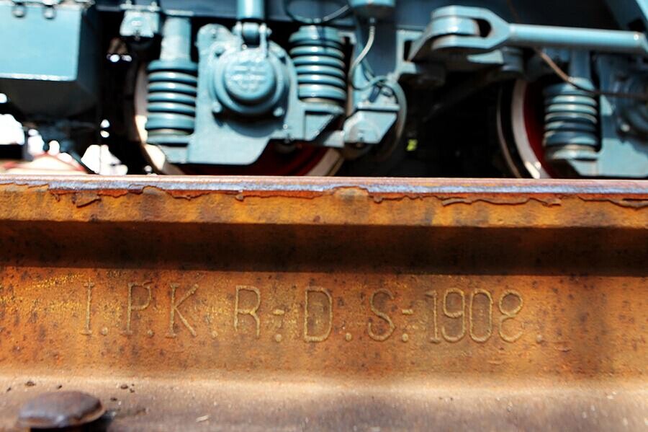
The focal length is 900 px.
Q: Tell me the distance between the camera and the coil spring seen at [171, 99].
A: around 384 cm
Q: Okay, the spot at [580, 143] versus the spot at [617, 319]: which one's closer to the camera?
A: the spot at [617, 319]
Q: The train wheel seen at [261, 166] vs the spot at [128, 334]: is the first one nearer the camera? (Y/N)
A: N
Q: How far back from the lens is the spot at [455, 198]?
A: around 233 cm
